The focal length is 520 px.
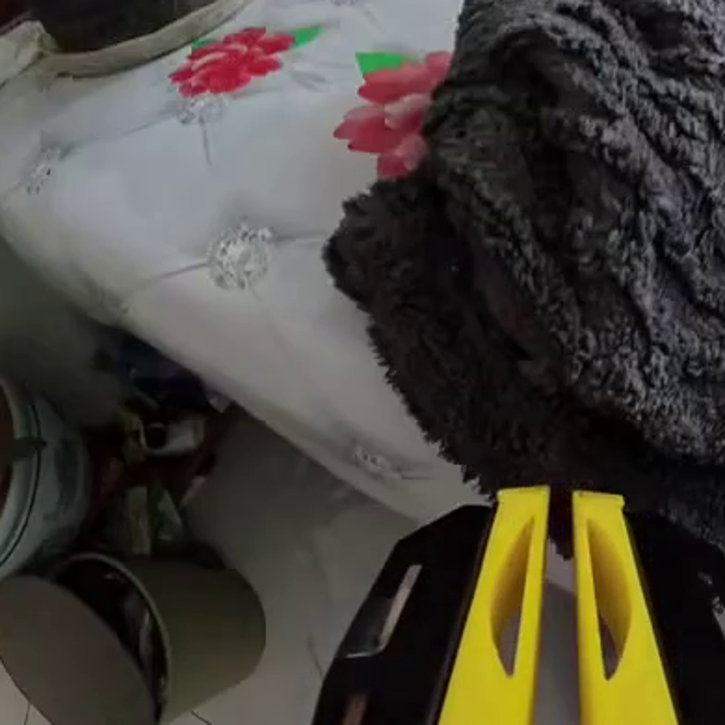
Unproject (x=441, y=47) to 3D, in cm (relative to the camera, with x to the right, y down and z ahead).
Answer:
(3.0, -18.5, 28.8)

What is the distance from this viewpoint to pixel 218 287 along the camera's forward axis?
0.800 feet

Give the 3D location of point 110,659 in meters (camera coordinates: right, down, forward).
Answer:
(-0.319, 0.305, 0.534)

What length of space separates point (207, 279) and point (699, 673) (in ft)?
0.789

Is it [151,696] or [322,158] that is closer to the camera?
[322,158]

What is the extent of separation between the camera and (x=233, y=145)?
276mm

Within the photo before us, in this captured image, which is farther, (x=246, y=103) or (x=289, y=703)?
(x=289, y=703)

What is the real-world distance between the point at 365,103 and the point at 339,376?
0.495ft

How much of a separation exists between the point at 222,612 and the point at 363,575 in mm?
266

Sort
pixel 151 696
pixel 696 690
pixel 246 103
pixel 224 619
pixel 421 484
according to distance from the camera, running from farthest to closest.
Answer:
1. pixel 224 619
2. pixel 151 696
3. pixel 246 103
4. pixel 421 484
5. pixel 696 690

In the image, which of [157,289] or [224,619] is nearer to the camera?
[157,289]

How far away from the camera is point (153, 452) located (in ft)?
3.021

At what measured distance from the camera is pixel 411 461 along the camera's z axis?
213 millimetres

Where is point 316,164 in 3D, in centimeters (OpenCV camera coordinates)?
(-2.6, -9.4, 25.7)

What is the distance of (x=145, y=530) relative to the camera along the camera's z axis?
2.957 feet

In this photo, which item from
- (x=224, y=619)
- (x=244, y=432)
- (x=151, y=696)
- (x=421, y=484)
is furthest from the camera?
(x=244, y=432)

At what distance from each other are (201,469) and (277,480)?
0.152 metres

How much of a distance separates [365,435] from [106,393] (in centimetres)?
81.8

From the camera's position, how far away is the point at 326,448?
24.4cm

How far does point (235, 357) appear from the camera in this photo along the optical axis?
24.7 cm

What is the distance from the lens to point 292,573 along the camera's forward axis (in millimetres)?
965

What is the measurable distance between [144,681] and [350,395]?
57.4 cm

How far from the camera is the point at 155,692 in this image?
1.930 feet
